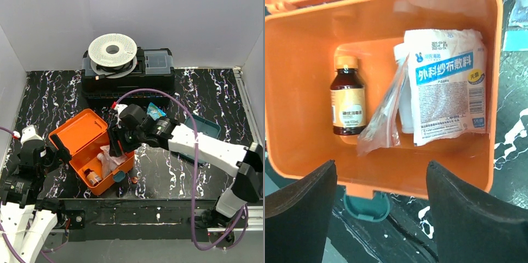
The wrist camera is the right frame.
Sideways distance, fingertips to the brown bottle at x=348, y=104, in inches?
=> Around 1.6 in left.
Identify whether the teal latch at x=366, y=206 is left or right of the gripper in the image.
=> I'd say left.
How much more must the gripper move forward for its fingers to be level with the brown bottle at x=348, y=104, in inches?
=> Roughly 5.3 in.
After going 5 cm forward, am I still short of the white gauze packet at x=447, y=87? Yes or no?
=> Yes.
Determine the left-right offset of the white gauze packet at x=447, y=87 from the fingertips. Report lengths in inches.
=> 2.7 in right or so.
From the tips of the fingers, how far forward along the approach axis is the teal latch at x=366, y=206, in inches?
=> Approx. 0.5 in.
